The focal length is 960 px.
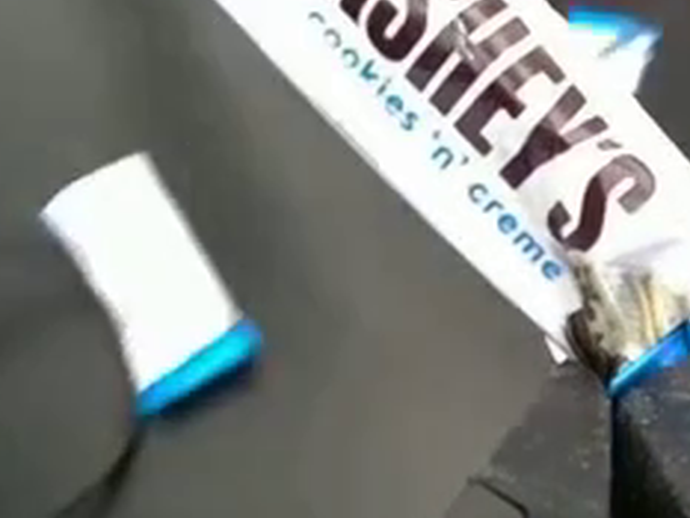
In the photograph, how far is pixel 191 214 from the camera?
0.33m

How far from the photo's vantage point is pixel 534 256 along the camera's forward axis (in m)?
0.10

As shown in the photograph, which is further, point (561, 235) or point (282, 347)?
point (282, 347)

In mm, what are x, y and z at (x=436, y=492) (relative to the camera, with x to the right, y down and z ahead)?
(27, 67, 276)

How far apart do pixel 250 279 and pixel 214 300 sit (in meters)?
0.02

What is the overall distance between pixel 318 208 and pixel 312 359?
0.179 ft

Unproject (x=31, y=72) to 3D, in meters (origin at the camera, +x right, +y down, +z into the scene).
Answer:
(-0.109, -0.067, 0.365)

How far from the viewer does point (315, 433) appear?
28.8 centimetres

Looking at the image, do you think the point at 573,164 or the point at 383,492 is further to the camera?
the point at 383,492

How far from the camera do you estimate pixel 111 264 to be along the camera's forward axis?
307 mm

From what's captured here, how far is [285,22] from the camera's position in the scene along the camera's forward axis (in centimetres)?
10.0

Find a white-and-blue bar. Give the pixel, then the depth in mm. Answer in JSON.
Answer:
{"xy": [448, 28], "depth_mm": 97}

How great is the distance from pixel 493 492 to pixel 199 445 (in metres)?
0.23

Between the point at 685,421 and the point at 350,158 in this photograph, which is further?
the point at 350,158

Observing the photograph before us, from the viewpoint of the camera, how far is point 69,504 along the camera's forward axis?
28.5 centimetres

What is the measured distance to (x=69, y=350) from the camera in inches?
12.15

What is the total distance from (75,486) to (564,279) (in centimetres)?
22.3

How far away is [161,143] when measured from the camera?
34.5cm
